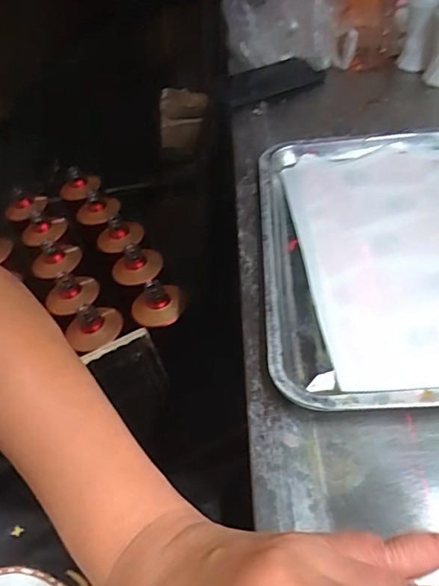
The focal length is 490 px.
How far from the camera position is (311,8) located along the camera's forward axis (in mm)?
661

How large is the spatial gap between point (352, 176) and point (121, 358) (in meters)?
0.320

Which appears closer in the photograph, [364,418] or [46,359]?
[46,359]

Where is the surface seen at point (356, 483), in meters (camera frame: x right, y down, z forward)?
(0.084, 0.116, 0.292)

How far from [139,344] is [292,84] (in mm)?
441

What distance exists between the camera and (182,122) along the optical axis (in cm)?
92.7

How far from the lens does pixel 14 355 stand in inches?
10.48

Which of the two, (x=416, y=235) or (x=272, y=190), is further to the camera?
(x=272, y=190)

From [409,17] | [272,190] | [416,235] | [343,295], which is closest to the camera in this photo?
[343,295]

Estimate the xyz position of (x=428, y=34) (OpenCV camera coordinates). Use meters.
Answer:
(0.281, -0.346, 0.666)

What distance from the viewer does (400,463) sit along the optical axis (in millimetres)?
297

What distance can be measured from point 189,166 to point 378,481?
4.824 ft

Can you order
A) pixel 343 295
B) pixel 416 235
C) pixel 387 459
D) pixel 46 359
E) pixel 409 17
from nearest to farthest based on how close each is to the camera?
pixel 46 359, pixel 387 459, pixel 343 295, pixel 416 235, pixel 409 17

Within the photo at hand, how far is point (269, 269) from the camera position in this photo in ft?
1.365

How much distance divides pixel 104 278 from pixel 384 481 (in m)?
0.701

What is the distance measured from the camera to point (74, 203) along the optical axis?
955 mm

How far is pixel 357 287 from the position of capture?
1.354 ft

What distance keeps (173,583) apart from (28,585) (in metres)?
0.102

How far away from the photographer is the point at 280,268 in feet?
1.384

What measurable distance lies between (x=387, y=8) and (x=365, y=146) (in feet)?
0.893

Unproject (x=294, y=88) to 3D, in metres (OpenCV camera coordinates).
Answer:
(0.109, -0.293, 0.717)

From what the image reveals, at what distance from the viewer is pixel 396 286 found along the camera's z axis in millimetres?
410

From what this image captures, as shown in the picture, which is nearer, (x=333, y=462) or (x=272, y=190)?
(x=333, y=462)
